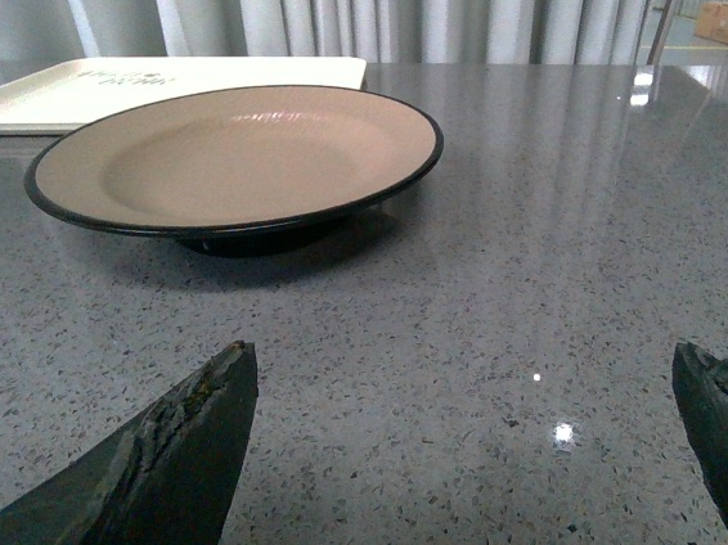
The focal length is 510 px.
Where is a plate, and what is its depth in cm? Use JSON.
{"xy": [232, 160], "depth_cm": 34.9}
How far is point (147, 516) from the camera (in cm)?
6.6
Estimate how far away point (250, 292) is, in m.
0.25
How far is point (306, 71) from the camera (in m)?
0.62
